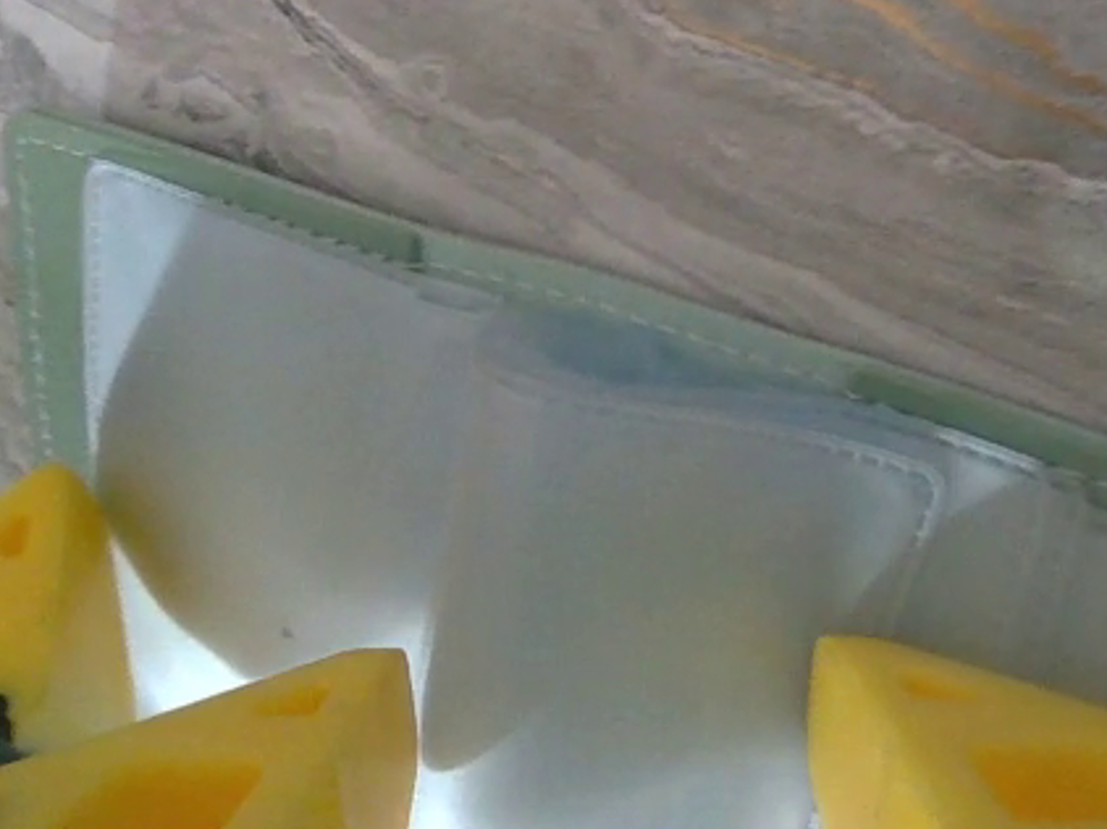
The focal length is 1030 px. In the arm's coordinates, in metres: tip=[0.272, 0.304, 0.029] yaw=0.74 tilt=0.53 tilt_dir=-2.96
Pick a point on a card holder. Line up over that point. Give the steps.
Card holder: pixel (623, 515)
Going straight down, the gripper lands at: (659, 638)
Gap right in the image ≈ -0.004 m
Gap up in the image ≈ 0.012 m
Image right, in the arm's axes = (cos(yaw), sin(yaw)) = (cos(0.74), sin(0.74)) = (0.738, 0.674)
Image up, in the arm's axes = (-sin(yaw), cos(yaw)) = (-0.674, 0.738)
Move = gap right · image right + gap up · image up = -0.004 · (0.738, 0.674) + 0.012 · (-0.674, 0.738) = (-0.011, 0.006) m
New position = tip + move = (0.272, 0.304) + (-0.011, 0.006) = (0.261, 0.310) m
Distance to move = √((-0.011)² + 0.006²) = 0.013 m
Lined up before the move (within 0.02 m)? 0.013 < 0.02, so yes
